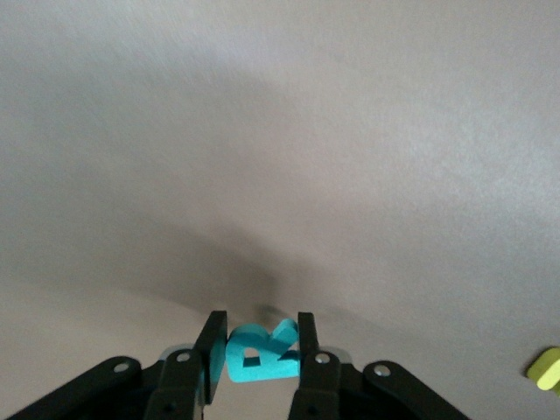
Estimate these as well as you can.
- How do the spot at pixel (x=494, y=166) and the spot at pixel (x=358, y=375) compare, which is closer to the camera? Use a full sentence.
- When the spot at pixel (x=494, y=166) and the spot at pixel (x=358, y=375) are compared by distance to the camera, the closer is the spot at pixel (x=358, y=375).
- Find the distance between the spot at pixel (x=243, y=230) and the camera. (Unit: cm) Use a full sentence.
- The range from the camera to the spot at pixel (x=243, y=230) is 17.5 cm.
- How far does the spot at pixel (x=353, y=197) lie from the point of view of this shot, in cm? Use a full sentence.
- The range from the camera to the spot at pixel (x=353, y=197) is 16.7 cm.
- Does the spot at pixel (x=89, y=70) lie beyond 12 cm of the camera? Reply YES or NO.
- YES
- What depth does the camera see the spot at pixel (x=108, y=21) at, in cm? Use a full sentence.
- The spot at pixel (x=108, y=21) sits 15.5 cm from the camera.
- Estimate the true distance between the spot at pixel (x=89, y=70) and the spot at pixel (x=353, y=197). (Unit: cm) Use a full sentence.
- The Euclidean distance from the spot at pixel (x=89, y=70) to the spot at pixel (x=353, y=197) measures 14.0 cm.
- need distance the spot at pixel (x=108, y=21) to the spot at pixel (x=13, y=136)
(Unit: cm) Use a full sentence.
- The 3D distance between the spot at pixel (x=108, y=21) and the spot at pixel (x=13, y=136) comes to 7.7 cm.
